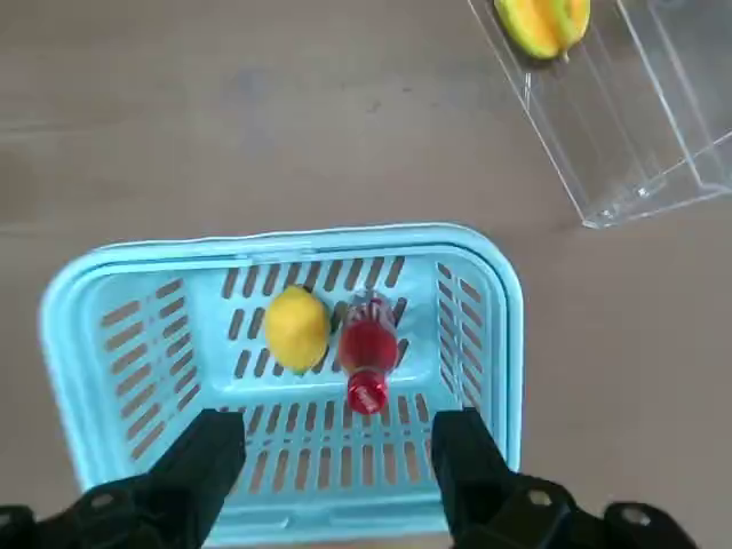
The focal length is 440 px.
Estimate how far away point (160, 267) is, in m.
0.28
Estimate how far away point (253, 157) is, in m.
0.44
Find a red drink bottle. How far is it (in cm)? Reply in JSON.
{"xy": [368, 349], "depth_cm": 34.4}
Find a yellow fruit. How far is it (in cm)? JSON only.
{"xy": [296, 327], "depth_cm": 42.3}
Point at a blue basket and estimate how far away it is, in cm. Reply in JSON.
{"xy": [285, 243], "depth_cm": 28.0}
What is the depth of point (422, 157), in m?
0.44
